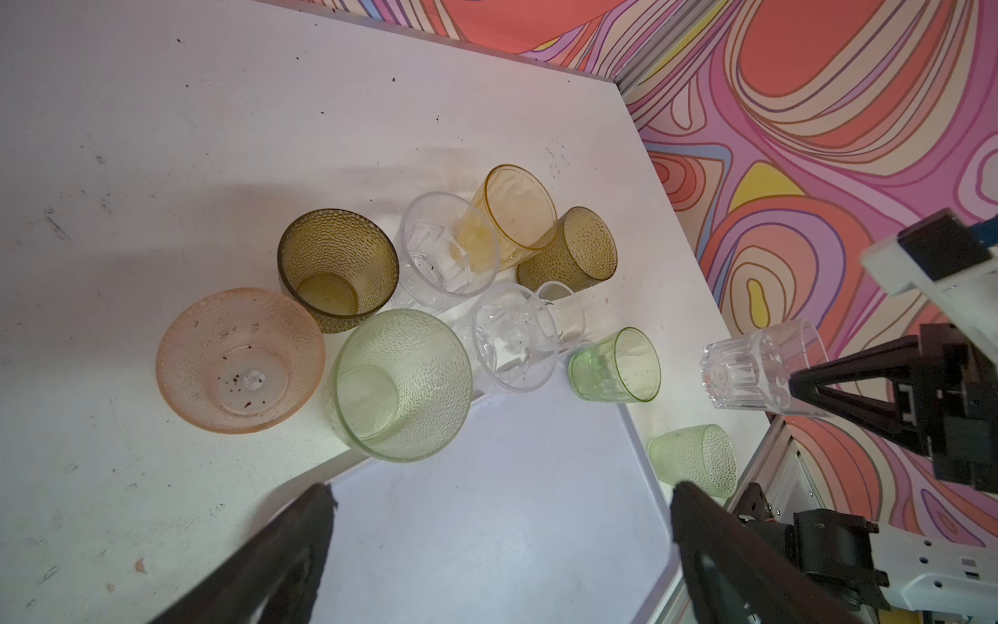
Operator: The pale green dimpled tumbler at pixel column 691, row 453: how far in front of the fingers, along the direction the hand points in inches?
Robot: 8.6 in.
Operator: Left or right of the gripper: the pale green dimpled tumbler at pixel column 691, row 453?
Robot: Right.
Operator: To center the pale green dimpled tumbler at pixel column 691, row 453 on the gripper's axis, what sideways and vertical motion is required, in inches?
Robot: Right by 8.5 in and down by 8.9 in.
